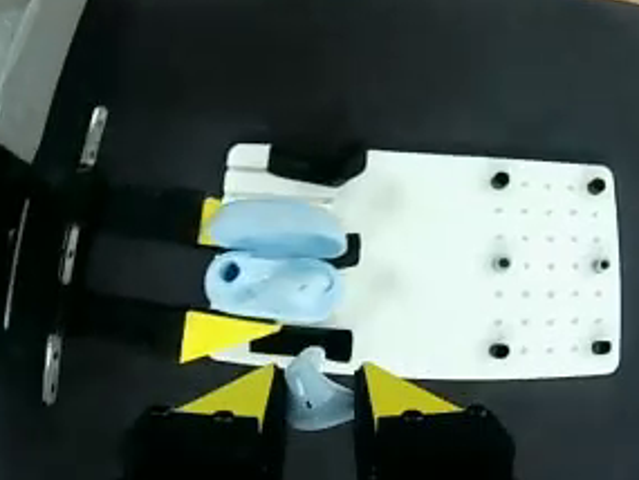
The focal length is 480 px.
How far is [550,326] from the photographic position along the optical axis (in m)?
0.300

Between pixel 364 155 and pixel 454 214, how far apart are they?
0.257 feet

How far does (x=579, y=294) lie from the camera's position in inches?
11.90

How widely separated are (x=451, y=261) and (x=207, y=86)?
0.236 metres

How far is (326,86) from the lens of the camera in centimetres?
36.0

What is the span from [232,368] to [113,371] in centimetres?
9.6

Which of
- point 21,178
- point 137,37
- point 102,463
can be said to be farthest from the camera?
point 137,37

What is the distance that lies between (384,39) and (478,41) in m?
0.080

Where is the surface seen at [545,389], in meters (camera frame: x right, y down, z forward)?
(0.158, 0.109, 0.298)

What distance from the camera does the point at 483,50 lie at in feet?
1.165

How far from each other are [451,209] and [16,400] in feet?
1.250

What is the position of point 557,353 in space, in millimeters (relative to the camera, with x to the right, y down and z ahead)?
(164, 82, 296)

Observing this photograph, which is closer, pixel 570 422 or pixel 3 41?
pixel 570 422

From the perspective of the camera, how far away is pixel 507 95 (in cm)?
34.5

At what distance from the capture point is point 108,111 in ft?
1.222

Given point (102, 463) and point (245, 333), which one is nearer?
point (245, 333)

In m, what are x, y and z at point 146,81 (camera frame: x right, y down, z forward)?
(-0.150, -0.134, 0.375)

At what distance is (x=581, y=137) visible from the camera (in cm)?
33.3

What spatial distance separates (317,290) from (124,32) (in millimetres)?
358

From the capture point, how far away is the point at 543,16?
35.7 cm

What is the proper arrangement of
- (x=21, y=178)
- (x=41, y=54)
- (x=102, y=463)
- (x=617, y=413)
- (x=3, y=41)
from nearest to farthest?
1. (x=21, y=178)
2. (x=617, y=413)
3. (x=102, y=463)
4. (x=41, y=54)
5. (x=3, y=41)

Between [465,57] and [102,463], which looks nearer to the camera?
[102,463]

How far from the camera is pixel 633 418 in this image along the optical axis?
0.934ft
